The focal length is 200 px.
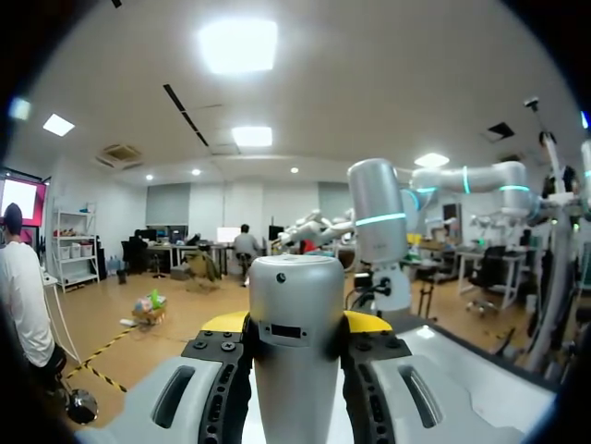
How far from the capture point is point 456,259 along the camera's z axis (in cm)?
342.5

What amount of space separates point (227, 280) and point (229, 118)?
129.43 inches

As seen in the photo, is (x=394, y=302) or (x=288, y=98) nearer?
(x=394, y=302)

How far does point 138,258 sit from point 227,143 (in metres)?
3.756

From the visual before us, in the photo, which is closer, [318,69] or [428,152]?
[318,69]

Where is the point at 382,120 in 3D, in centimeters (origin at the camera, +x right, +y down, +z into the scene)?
(117.0, -153.7, 229.4)

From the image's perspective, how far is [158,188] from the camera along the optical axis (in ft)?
14.313

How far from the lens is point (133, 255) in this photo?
143.39 inches

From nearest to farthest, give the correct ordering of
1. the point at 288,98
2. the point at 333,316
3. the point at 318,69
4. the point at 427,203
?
the point at 333,316 < the point at 427,203 < the point at 318,69 < the point at 288,98

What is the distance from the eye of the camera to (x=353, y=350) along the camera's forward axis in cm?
6.6

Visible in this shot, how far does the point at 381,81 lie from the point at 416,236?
380.3 centimetres

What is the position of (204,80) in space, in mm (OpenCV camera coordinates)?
(-982, -1529, 1390)

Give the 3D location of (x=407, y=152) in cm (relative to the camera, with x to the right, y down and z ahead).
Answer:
(208.8, -149.5, 318.6)

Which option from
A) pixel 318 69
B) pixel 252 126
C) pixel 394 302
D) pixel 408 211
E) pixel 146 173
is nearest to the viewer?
pixel 394 302

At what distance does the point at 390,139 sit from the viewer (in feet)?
9.243

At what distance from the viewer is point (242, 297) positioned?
303.8cm

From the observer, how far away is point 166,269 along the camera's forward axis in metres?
4.034

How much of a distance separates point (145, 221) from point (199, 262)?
3002 millimetres

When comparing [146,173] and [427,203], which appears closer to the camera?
[427,203]

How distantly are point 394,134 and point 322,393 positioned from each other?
3369mm

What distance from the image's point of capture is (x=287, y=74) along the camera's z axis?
4.963 ft

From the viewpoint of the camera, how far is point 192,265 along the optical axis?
3058mm

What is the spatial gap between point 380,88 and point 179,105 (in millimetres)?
2367
